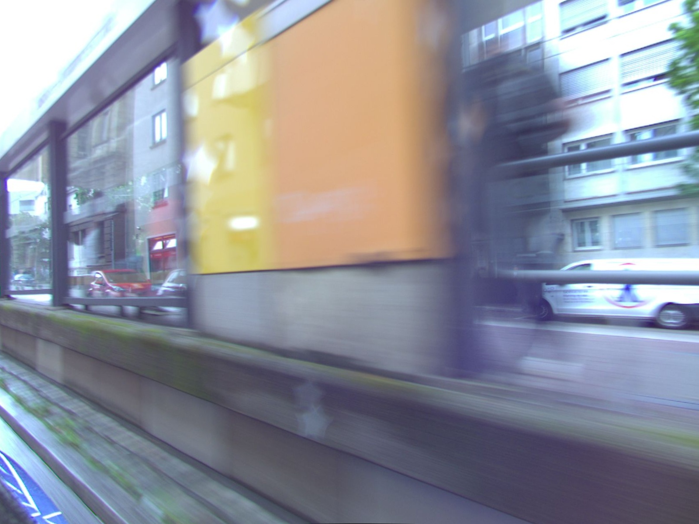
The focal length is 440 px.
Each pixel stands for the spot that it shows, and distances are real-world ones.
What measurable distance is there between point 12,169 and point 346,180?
823 cm

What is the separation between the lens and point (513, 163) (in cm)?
161

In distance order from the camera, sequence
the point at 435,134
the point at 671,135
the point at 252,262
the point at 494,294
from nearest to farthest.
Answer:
the point at 671,135, the point at 435,134, the point at 494,294, the point at 252,262

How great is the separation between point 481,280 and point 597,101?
3.40 feet

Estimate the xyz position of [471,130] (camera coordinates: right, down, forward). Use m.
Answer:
(0.55, -0.58, 1.95)

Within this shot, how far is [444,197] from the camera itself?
175 cm

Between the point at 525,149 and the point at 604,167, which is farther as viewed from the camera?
the point at 525,149

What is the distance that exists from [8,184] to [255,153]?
807cm

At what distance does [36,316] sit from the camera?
5.70 meters

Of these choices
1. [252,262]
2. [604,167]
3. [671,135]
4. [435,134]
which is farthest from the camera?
[252,262]

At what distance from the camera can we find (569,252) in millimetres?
1589

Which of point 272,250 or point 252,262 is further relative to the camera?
point 252,262

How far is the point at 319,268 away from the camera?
86.9 inches

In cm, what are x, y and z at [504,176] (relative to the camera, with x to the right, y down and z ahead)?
(64, -34, 176)

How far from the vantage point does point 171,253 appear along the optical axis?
387 centimetres

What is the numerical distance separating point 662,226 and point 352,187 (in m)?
1.20

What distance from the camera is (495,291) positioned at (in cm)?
216

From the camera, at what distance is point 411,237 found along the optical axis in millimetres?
1816

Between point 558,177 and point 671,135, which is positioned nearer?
point 671,135

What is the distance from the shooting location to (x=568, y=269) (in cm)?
149

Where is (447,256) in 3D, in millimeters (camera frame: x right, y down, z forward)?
(397, -21, 1745)

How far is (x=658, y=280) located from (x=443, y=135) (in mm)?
928

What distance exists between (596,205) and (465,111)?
60 cm
